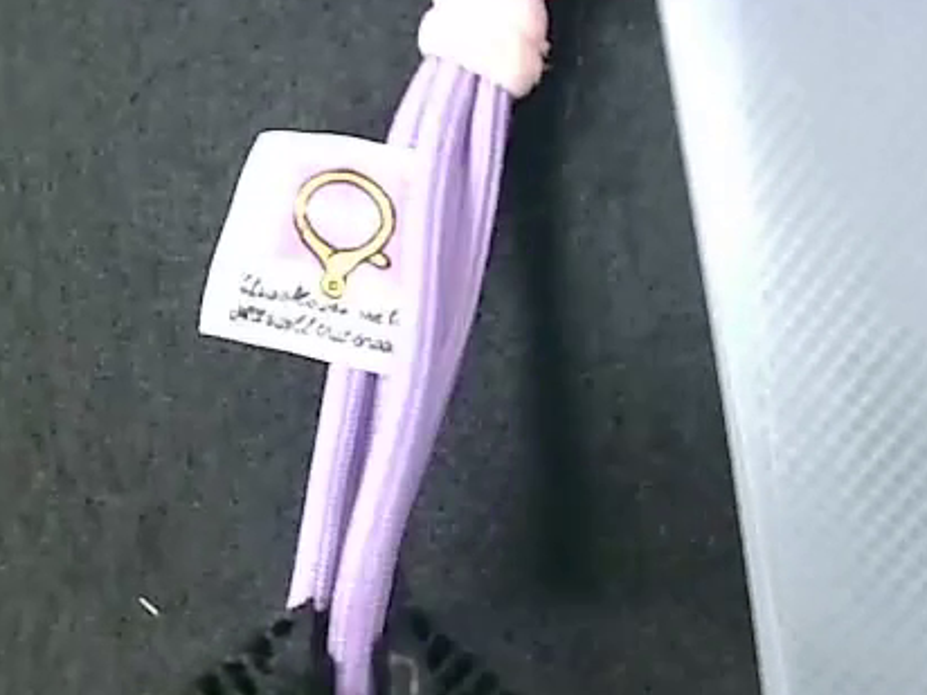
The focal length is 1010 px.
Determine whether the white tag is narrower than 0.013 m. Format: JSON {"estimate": false}
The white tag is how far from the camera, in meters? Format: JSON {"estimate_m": 0.13}
